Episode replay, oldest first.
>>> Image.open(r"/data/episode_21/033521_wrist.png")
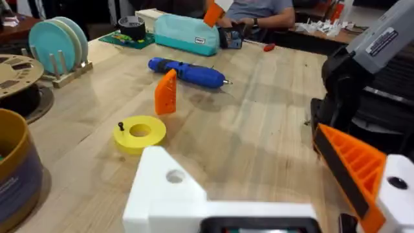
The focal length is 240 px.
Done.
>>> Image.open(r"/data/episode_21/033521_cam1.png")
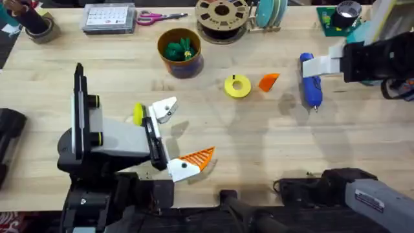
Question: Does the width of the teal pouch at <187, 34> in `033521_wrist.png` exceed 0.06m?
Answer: Yes.

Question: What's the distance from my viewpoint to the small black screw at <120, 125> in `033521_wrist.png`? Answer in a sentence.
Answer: The depth is 0.400m.

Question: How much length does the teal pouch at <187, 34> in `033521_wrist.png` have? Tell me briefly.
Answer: About 0.229m, I think.

